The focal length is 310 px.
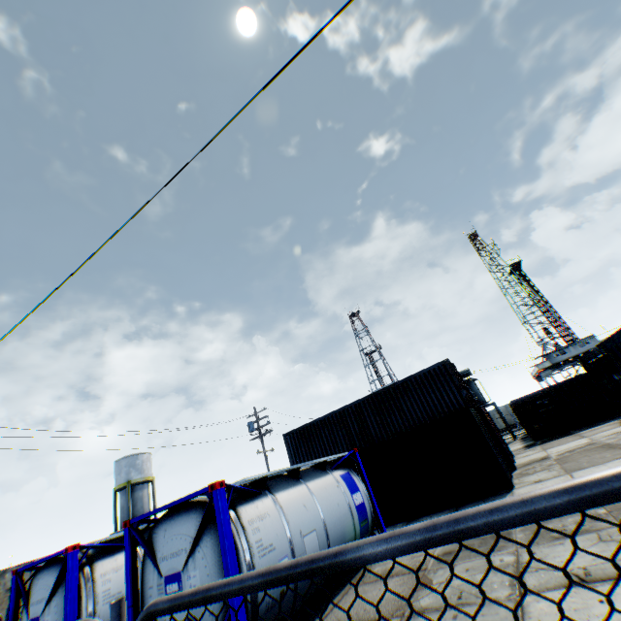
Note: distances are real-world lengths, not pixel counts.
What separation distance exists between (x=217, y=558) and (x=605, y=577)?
19.8ft

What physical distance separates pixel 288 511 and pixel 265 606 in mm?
1767

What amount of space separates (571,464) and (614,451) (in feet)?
4.63

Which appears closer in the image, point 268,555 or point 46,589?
point 268,555

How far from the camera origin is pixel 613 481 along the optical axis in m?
0.76

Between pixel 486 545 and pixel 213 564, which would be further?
pixel 486 545

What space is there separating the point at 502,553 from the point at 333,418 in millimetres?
14253

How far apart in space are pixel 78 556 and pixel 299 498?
5.64 meters

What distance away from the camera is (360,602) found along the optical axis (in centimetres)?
663

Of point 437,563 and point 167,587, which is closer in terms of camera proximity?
point 167,587

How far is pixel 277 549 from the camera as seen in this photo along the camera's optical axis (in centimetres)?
636

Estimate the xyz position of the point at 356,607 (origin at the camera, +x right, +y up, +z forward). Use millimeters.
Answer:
(954, -6155, 6426)

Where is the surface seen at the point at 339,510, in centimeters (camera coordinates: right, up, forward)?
(81, -565, 875)

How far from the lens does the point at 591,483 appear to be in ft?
2.56

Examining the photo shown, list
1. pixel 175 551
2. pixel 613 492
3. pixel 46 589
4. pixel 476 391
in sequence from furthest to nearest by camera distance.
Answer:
pixel 476 391
pixel 46 589
pixel 175 551
pixel 613 492

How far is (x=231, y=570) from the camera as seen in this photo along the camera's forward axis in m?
5.32

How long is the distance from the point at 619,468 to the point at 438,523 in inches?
19.0

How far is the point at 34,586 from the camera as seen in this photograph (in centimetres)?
819

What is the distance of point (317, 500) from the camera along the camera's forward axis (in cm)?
830

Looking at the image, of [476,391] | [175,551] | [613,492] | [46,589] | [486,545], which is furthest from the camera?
[476,391]

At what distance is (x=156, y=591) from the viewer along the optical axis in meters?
5.96

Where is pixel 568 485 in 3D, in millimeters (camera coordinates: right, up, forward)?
(671, -456, 809)

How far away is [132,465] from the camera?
125 ft
